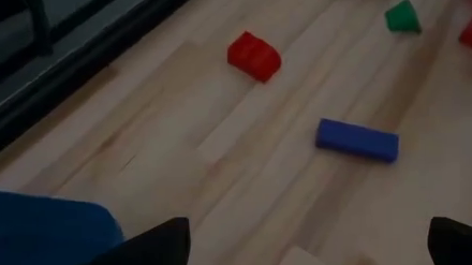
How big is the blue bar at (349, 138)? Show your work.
Physical size ≈ 7.6 cm
Edge pixels: (316, 131), (398, 150)
Size in the image = sqrt((398 - 316)^2 + (150 - 131)^2) = 84 px
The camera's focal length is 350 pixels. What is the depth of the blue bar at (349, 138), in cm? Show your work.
Depth = focal length * physical size / size in the image = 350 * 7.6 / 84 = 31.7 cm
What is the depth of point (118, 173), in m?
0.298
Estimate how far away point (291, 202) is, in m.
0.303
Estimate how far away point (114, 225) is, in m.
0.220
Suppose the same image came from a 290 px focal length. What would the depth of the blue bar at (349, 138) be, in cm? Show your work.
Depth = focal length * physical size / size in the image = 290 * 7.6 / 84 = 26.2 cm
